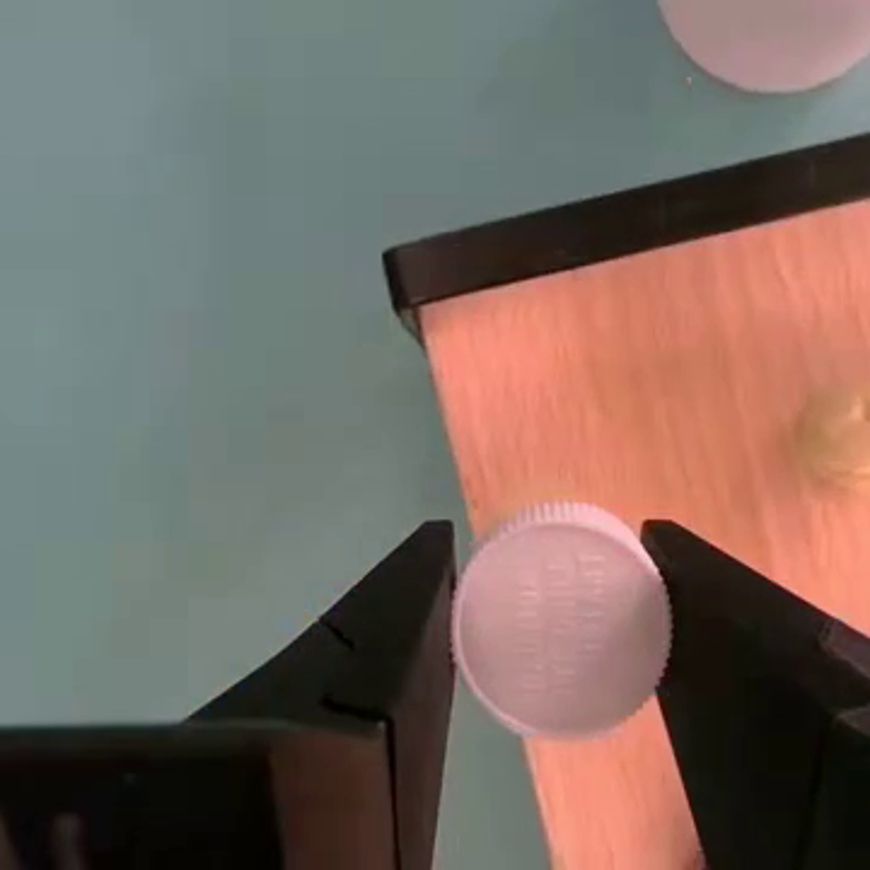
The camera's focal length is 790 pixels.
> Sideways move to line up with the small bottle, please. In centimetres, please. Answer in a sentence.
In the left-right direction, the small bottle is displaced from the claw by 0.3 cm to the left.
